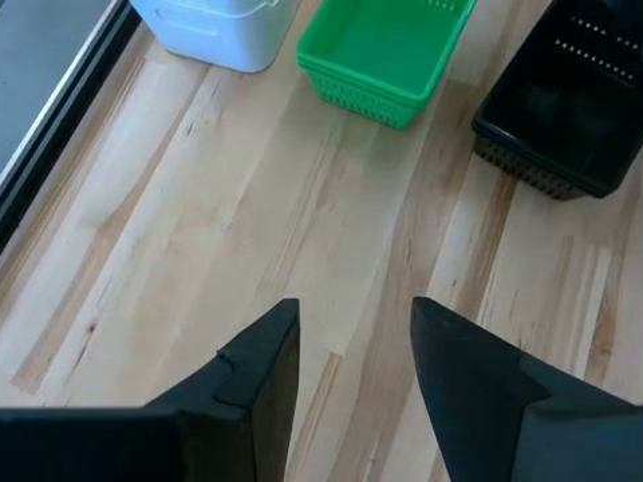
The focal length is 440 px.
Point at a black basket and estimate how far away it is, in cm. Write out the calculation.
Location: (575, 102)
Edges: (527, 182), (619, 34)
Apparent size = sqrt((619 - 527)**2 + (182 - 34)**2) = 174 px
Actual size ~ 15.0 cm
Distance from the camera = focal length * actual size / apparent size = 440 * 15.0 / 174 = 37.9 cm
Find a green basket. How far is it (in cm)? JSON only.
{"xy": [375, 47], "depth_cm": 42.3}
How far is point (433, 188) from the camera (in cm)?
38.2
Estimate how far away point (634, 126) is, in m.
0.334
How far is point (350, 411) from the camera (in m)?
0.334
